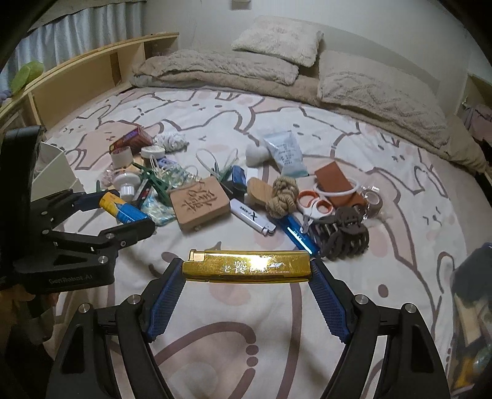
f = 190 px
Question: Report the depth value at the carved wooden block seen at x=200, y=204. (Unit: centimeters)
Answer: The carved wooden block seen at x=200, y=204 sits about 25.0 cm away.

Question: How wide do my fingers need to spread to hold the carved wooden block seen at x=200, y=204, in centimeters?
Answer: Just about 7.4 cm.

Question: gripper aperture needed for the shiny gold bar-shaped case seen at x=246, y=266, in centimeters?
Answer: It's about 2.0 cm across.

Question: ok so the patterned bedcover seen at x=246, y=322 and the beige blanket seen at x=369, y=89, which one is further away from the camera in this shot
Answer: the beige blanket

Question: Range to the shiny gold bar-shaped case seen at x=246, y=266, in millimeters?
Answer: Roughly 107 mm from the viewpoint.

